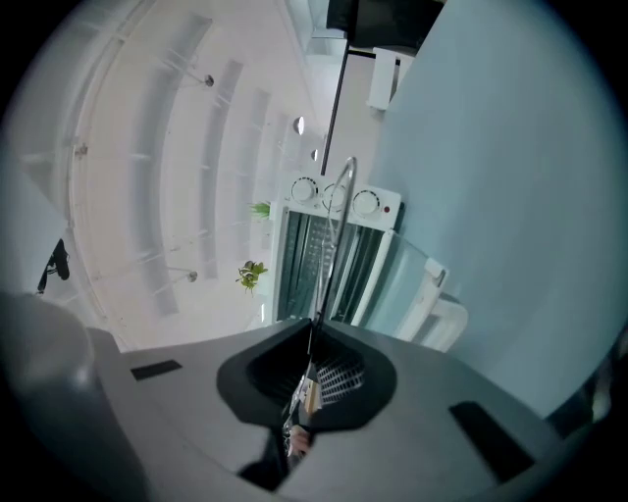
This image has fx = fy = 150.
Input: what's the gap in depth from the spot at (270,289) to the spot at (226,132)
A: 536.5 cm
B: 344.1 cm
C: 220.7 cm
Output: C
Input: what's the gap in depth from the spot at (369,285) to the spot at (343,317)
A: 8.8 cm
B: 6.1 cm
C: 4.2 cm
Output: A
Input: what's the gap in depth from the spot at (398,187) to the spot at (292,308)
A: 18.9 cm
B: 12.4 cm
Output: B
Input: Find the distance between the spot at (259,269) and the camera.
A: 24.8 cm
B: 93.7 cm
C: 48.2 cm
D: 182.1 cm
Output: C
